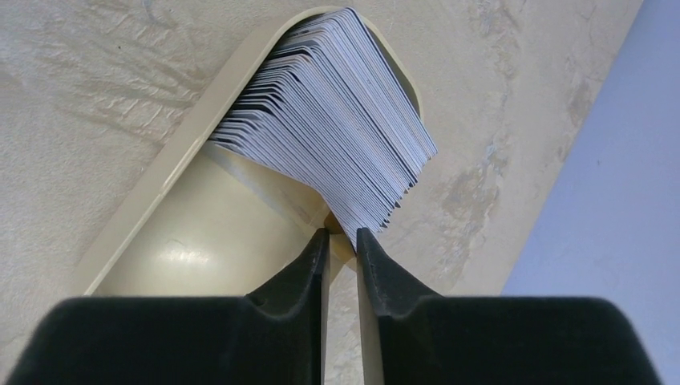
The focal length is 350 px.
Of the surface at column 69, row 34 and the surface at column 281, row 220, is the latter farther from the camera? Yes
Work out how far the surface at column 459, row 200 is from the camera's viewpoint. Measure in cm. 30.8 centimetres
depth of the surface at column 652, row 237
Measure in cm. 35.1 centimetres
Camera-to-surface at column 83, row 248 range? Measure in cm. 15.2 centimetres
